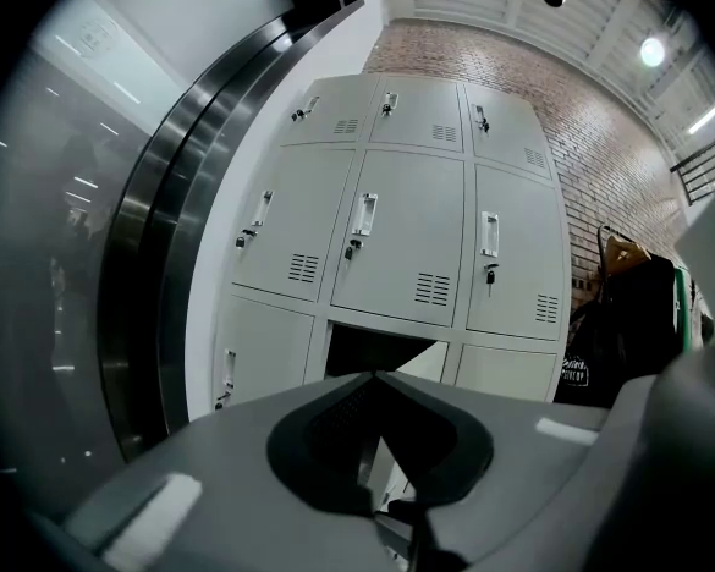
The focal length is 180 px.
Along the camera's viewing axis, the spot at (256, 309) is 426 millimetres out.
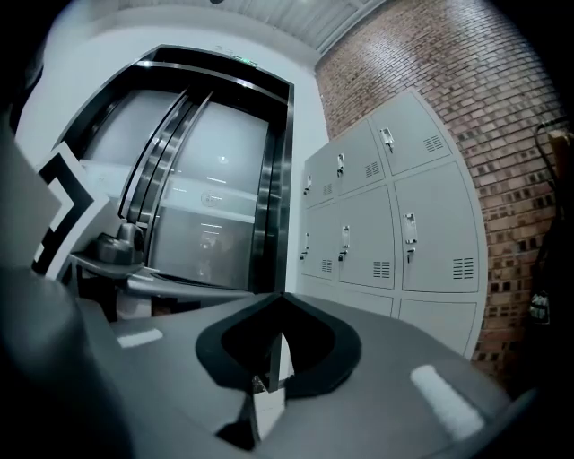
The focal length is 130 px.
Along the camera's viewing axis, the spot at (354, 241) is 578 millimetres out.
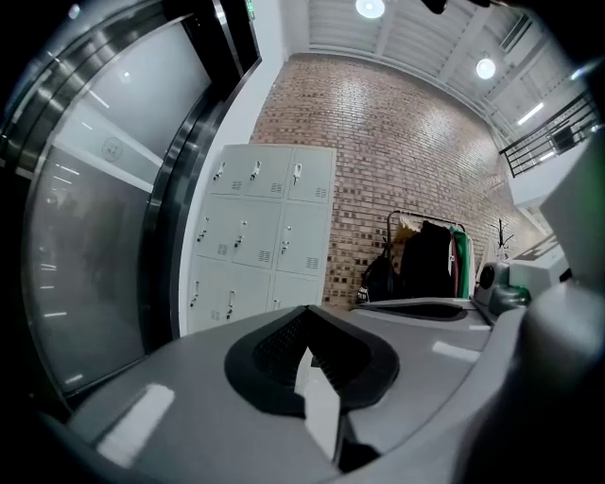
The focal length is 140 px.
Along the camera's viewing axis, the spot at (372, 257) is 1232 millimetres out.
